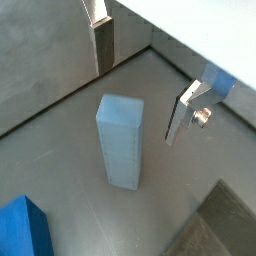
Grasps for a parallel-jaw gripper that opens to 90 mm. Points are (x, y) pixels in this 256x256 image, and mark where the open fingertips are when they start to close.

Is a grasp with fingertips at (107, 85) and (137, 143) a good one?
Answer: No

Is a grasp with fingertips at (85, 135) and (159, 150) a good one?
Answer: Yes

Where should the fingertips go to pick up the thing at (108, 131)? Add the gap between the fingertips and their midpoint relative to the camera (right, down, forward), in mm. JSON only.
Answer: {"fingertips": [[90, 172], [148, 109]], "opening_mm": 85, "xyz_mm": [-2, 7, 166]}

